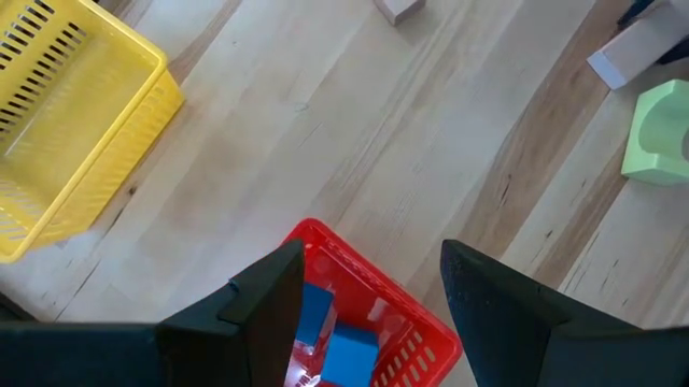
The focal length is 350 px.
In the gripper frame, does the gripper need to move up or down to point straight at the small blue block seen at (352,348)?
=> down
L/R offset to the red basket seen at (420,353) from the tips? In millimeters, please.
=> 35 to the right
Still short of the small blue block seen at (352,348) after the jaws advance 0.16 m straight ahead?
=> No.
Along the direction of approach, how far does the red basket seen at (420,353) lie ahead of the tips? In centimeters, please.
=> 7.2
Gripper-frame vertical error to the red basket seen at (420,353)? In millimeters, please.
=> 109 down
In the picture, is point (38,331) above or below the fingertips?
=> Below.
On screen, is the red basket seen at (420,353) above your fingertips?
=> No.
